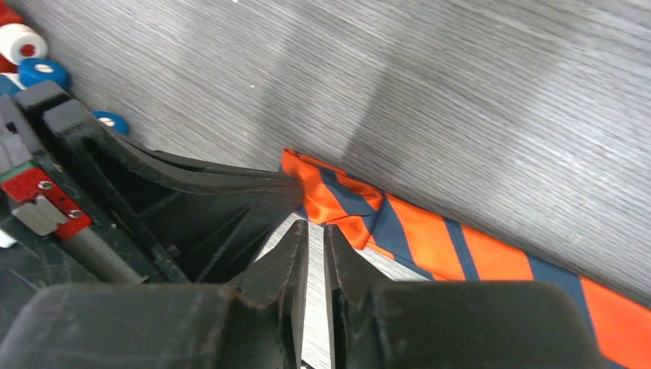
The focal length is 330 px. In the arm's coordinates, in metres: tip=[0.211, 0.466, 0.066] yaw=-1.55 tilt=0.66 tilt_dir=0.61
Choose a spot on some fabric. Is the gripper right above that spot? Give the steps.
Fabric: pixel (448, 251)
Spot straight below the gripper: (341, 201)
Error right in the image: about 0.058 m
Error up in the image: about -0.022 m
Image right, in the arm's axes = (cos(yaw), sin(yaw)) = (cos(-1.55), sin(-1.55)) = (0.021, -1.000)
Image up, in the arm's axes = (-sin(yaw), cos(yaw)) = (1.000, 0.021)
Move = error right * image right + error up * image up = 0.058 * (0.021, -1.000) + (-0.022) * (1.000, 0.021) = (-0.021, -0.058) m
Goal = tip + move = (0.211, 0.466) + (-0.021, -0.058) = (0.190, 0.408) m
Distance to move = sqrt((-0.021)^2 + (-0.058)^2) = 0.062 m
Lined up (within 0.02 m)? 0.062 >= 0.02, so no
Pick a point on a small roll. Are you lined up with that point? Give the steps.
Small roll: pixel (23, 45)
Spot straight below the gripper: (341, 201)
Error right in the image: about -0.240 m
Error up in the image: about 0.085 m
Image right, in the arm's axes = (cos(yaw), sin(yaw)) = (cos(-1.55), sin(-1.55)) = (0.021, -1.000)
Image up, in the arm's axes = (-sin(yaw), cos(yaw)) = (1.000, 0.021)
Move = error right * image right + error up * image up = -0.240 * (0.021, -1.000) + 0.085 * (1.000, 0.021) = (0.080, 0.242) m
Goal = tip + move = (0.211, 0.466) + (0.080, 0.242) = (0.291, 0.708) m
Distance to move = sqrt(0.080^2 + 0.242^2) = 0.255 m
Lined up (within 0.02 m)? 0.255 >= 0.02, so no
